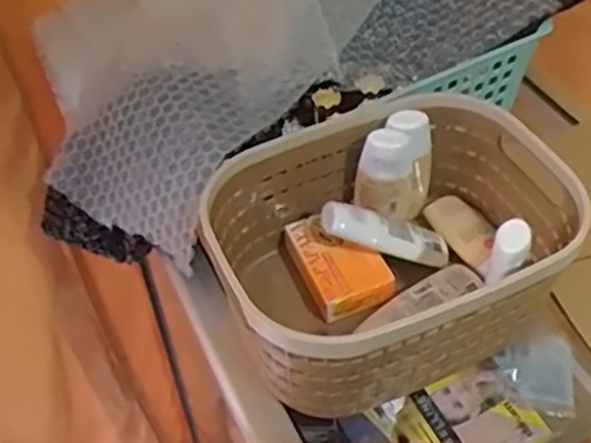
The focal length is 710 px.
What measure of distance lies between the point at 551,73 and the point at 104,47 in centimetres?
50.5

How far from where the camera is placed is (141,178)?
1.593 ft

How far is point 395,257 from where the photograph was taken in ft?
1.563

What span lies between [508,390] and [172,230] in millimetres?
315

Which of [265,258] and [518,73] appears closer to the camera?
[265,258]

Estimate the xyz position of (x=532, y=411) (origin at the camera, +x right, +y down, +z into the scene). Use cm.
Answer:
(19.3, 15.6, 57.6)

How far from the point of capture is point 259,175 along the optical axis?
46.1cm

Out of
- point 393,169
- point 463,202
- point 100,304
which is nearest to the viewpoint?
point 393,169

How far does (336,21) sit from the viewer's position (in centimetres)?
53.2

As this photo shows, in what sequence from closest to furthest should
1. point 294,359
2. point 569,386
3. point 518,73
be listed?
point 294,359 < point 518,73 < point 569,386

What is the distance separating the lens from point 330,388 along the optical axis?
39.9 cm

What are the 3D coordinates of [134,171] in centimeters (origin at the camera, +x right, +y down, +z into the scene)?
(-11.1, -3.5, 49.1)

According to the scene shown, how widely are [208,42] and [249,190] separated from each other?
11.9 centimetres

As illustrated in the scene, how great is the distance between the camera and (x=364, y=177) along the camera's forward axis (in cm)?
47.9

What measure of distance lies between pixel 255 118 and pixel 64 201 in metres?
0.158

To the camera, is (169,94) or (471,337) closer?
(471,337)

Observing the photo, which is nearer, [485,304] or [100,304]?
[485,304]

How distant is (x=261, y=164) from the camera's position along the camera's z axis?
17.91 inches

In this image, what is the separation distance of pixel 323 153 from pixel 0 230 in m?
0.291

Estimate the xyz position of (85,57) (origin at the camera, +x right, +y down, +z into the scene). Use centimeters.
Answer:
(-15.9, -12.4, 53.8)

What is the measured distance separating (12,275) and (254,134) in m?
0.289

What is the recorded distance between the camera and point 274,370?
0.407 metres

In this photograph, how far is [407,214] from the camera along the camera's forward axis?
516 mm
